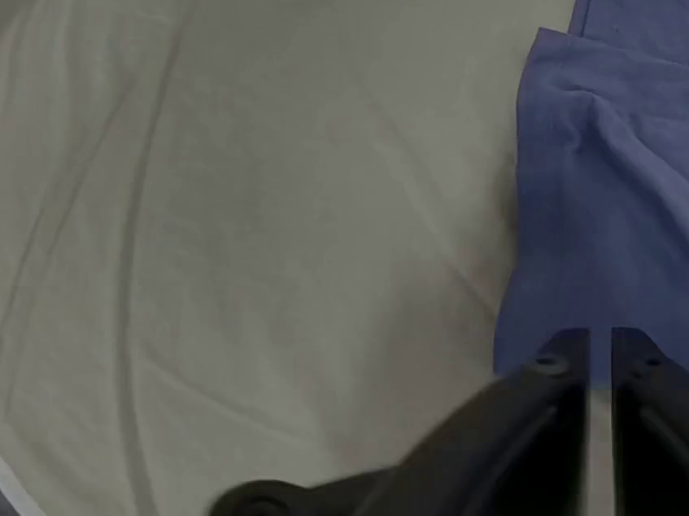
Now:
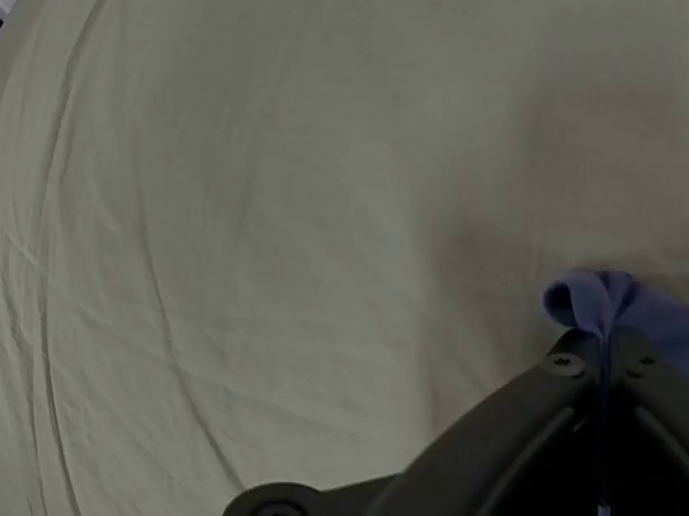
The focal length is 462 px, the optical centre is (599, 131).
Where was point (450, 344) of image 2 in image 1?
[547, 61]
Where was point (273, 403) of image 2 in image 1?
[428, 80]
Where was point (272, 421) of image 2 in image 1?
[424, 88]
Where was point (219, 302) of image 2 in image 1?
[393, 37]
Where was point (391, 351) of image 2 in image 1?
[514, 61]
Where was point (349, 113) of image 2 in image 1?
out of view
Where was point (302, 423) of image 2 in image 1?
[448, 88]
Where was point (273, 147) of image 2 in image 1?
out of view
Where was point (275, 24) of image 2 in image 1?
out of view
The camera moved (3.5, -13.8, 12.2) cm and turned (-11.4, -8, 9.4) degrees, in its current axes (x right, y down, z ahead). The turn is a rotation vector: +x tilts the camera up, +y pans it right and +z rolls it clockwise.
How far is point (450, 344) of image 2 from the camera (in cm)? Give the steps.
In image 1: (547, 61)
Lens distortion: too large to triangulate
Depth ≈ 11.0 cm
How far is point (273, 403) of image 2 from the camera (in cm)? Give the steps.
In image 1: (428, 80)
Lens distortion: too large to triangulate
Depth ≈ 9.9 cm
